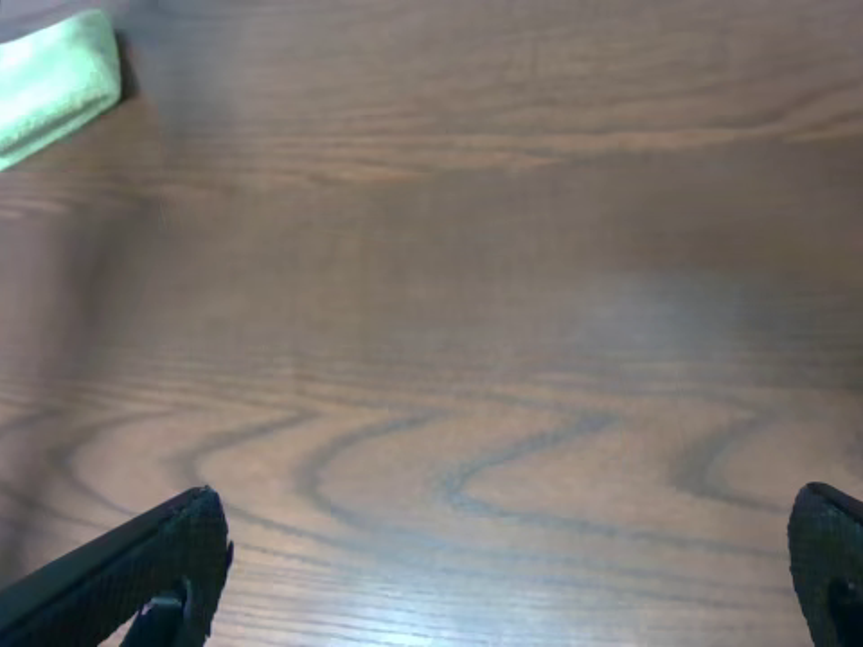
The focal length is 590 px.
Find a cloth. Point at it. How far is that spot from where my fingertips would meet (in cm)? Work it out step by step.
Where the fingertips would meet: pixel (496, 535), depth ≈ 9.5 cm
Cloth: pixel (38, 83), depth ≈ 53.1 cm
Forward = object depth - fingertip depth = 53.1 - 9.5 = 43.6 cm
Right of the fingertips ≈ -42.2 cm
Down from the fingertips ≈ -25.3 cm
Straight-line distance = √(forward² + right² + down²) = √(43.6² + (-42.2)² + (-25.3)²) = 65.7 cm
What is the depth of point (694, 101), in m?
0.398
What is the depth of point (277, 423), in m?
0.391
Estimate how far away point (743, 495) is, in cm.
30.7
